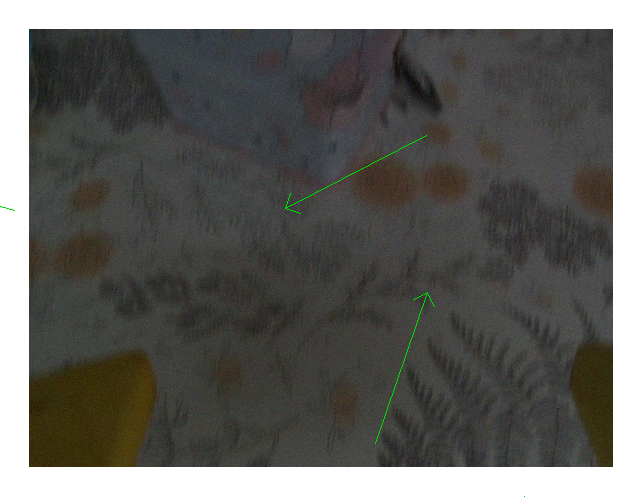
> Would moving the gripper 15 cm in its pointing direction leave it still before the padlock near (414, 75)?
yes
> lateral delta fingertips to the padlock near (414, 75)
3.6 cm right
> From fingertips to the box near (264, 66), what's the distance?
16.1 cm
